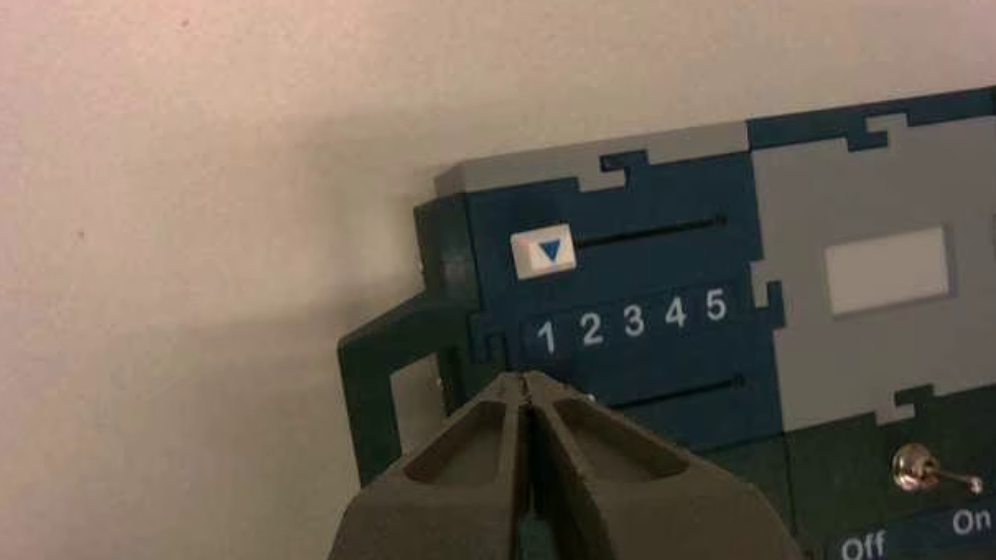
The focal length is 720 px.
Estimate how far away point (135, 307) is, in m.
0.29
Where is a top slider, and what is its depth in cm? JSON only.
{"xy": [544, 252], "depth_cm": 22.5}
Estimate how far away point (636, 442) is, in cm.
9.9
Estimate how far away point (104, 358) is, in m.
0.29
